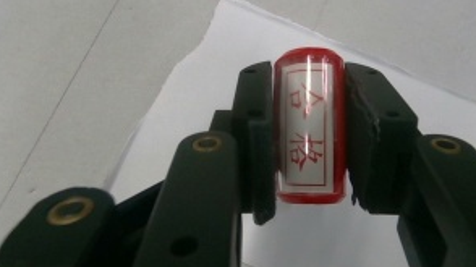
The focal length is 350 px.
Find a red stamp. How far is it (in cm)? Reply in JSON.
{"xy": [310, 127], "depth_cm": 9.7}
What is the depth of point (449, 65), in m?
0.176
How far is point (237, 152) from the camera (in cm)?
7.9
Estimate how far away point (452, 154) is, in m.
0.077
